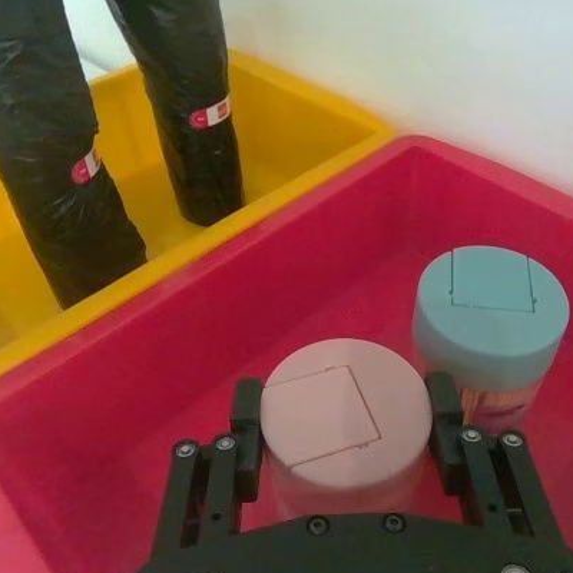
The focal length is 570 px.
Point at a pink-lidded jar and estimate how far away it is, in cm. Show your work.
Position in the image: (344, 424)
Edge pixels: (262, 431), (430, 421)
Apparent size = sqrt((430 - 262)^2 + (431 - 421)^2) = 168 px
Real size: about 4.7 cm
Depth = focal length * real size / apparent size = 570 * 4.7 / 168 = 15.9 cm
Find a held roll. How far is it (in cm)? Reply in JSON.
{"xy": [26, 102], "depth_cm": 20.4}
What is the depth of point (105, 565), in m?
0.203
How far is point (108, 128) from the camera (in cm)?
35.1
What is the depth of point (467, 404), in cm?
18.9
